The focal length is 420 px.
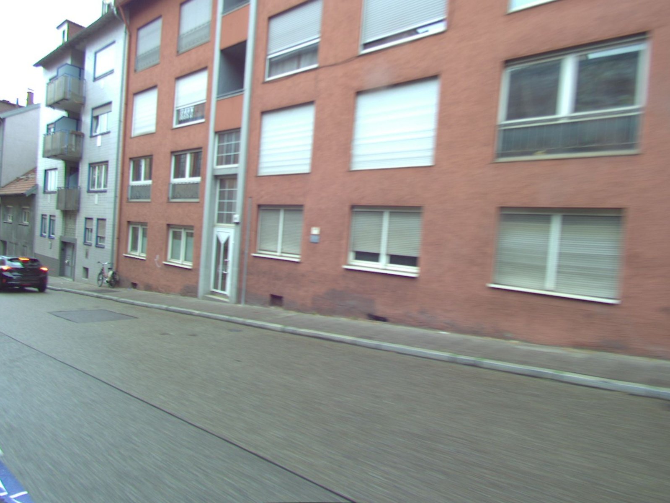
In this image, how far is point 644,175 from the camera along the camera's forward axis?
21.9 feet

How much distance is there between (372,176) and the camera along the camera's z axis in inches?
388

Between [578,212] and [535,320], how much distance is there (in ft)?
6.42

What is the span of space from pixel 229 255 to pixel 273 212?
2.42 metres

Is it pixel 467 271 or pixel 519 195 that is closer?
pixel 519 195

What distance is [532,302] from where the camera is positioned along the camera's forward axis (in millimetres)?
7677

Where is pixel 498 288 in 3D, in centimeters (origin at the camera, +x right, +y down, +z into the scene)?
(307, 67, 802)

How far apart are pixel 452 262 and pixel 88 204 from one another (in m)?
19.4

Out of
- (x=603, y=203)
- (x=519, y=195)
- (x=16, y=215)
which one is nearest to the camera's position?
(x=603, y=203)

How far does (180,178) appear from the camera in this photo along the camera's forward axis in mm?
15484

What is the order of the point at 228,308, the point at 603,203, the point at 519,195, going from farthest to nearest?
the point at 228,308 > the point at 519,195 > the point at 603,203

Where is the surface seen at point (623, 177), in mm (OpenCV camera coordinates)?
(4578, -1152, 6861)

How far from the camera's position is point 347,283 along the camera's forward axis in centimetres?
1027

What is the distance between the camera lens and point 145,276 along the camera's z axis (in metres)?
16.7

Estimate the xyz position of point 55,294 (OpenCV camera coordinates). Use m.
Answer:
(-11.42, 1.69, 16.56)

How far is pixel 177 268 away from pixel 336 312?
7609 mm

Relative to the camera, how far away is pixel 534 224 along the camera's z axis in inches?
308

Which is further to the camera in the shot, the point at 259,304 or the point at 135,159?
the point at 135,159

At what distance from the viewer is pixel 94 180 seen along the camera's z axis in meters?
20.5

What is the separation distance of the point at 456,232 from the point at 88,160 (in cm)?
1990

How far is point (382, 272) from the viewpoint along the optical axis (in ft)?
31.6

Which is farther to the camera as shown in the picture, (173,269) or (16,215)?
(16,215)

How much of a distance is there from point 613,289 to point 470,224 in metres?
2.55
